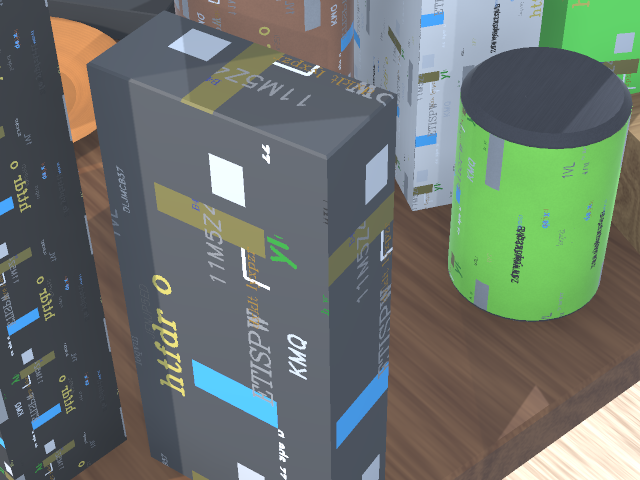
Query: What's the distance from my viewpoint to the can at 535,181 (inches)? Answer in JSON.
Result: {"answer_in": 20.6}
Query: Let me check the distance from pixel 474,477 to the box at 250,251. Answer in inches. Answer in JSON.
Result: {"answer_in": 7.2}
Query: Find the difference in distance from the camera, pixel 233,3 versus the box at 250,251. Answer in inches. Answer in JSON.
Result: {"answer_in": 6.2}
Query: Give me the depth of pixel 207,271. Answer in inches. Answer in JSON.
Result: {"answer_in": 16.6}
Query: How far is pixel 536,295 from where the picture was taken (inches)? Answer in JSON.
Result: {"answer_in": 22.2}
